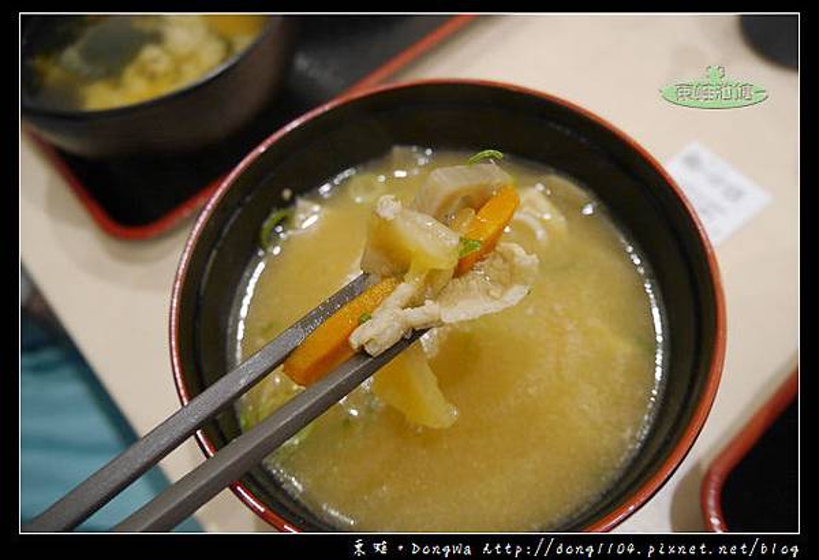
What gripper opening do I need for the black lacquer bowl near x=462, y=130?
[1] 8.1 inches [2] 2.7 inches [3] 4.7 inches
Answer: 3
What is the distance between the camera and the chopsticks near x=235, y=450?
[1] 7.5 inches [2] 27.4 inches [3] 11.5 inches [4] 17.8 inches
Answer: 1
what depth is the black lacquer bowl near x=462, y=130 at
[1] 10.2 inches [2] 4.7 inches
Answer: 1
